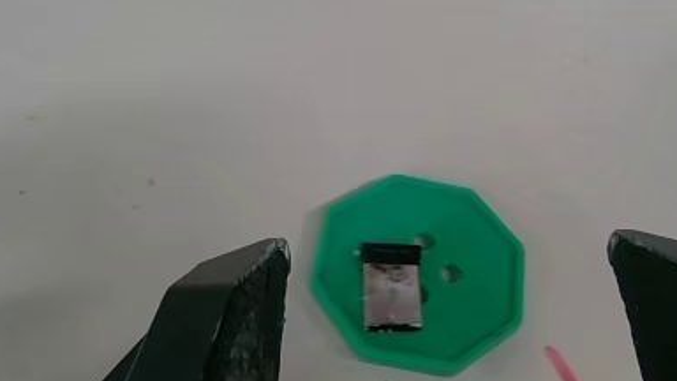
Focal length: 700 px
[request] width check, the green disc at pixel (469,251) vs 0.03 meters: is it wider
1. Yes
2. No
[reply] 1. Yes
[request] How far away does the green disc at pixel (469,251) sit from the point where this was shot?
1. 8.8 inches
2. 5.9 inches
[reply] 2. 5.9 inches
